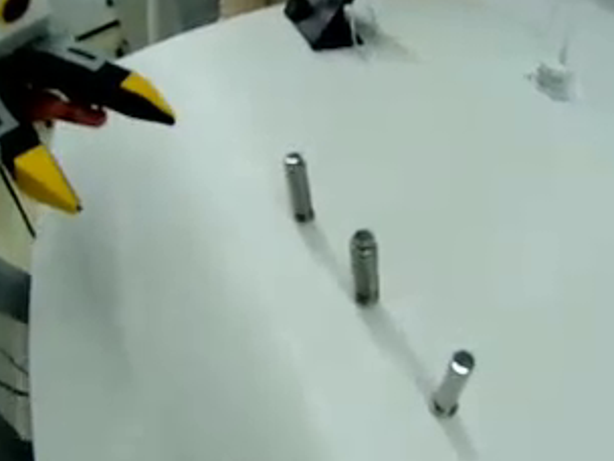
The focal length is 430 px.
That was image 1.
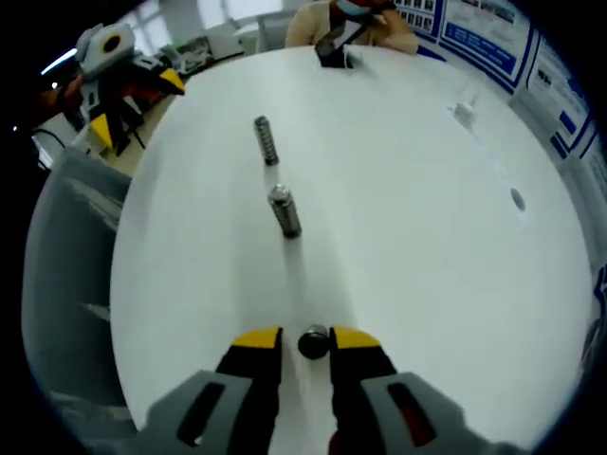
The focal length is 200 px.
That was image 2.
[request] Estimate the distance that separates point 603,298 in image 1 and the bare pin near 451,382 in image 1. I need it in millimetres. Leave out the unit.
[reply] 154
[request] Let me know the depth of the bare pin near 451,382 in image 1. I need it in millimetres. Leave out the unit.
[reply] 182
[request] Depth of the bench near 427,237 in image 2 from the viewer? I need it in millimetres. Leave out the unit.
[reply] 159
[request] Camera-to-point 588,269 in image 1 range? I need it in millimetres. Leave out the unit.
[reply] 260
